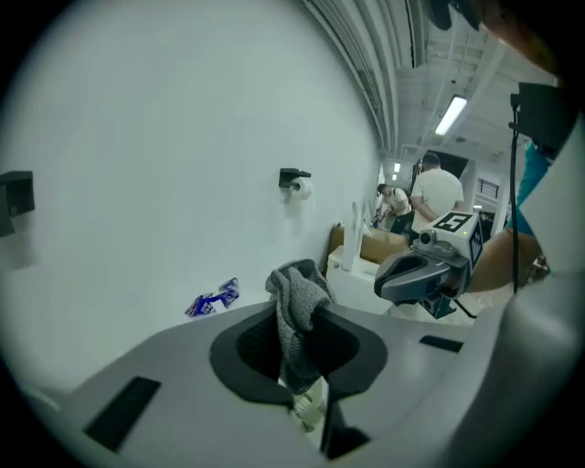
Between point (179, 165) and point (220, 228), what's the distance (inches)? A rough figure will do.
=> About 11 inches.
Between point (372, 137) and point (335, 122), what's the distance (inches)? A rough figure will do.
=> About 71 inches.
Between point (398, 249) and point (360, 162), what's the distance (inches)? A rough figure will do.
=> About 54 inches.
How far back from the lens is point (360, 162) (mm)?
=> About 1793 millimeters from the camera.
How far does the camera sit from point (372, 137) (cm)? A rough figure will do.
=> Maybe 214 centimeters.
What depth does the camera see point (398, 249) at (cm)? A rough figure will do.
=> Around 110 centimeters.
